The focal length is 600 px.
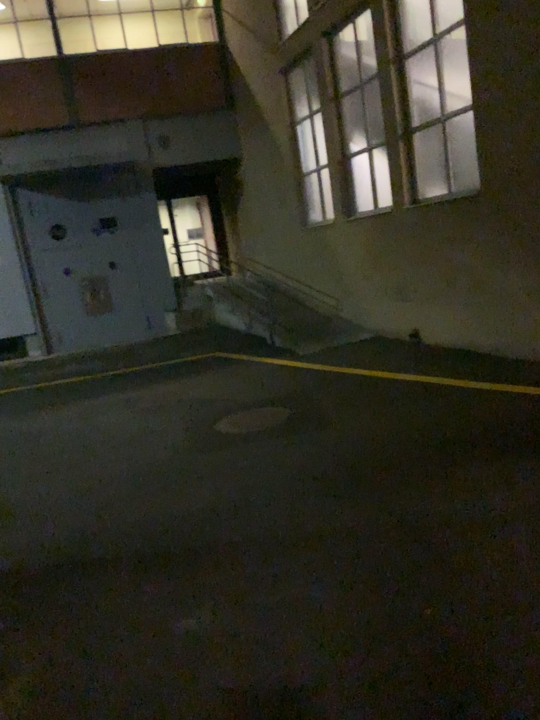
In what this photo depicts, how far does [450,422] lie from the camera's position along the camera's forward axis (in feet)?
15.3

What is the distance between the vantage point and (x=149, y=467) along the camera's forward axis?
4848 millimetres

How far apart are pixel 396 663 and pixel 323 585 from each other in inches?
24.3

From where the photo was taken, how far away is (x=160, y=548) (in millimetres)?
3369

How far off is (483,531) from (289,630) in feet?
3.72

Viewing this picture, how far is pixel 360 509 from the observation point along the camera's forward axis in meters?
3.44

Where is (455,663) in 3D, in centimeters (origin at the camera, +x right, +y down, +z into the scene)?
(66, 109, 210)

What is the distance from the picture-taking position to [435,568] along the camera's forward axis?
271 cm

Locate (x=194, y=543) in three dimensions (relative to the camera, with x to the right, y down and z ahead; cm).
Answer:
(-42, 108, 337)

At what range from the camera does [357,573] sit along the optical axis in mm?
2766

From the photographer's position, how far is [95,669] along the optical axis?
2396mm

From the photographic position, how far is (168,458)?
16.3 ft

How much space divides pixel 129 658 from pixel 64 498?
2194mm

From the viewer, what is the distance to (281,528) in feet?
11.0

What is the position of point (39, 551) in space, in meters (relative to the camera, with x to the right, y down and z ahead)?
(-1.36, 1.18, 3.55)

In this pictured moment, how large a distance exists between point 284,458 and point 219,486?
1.92 feet
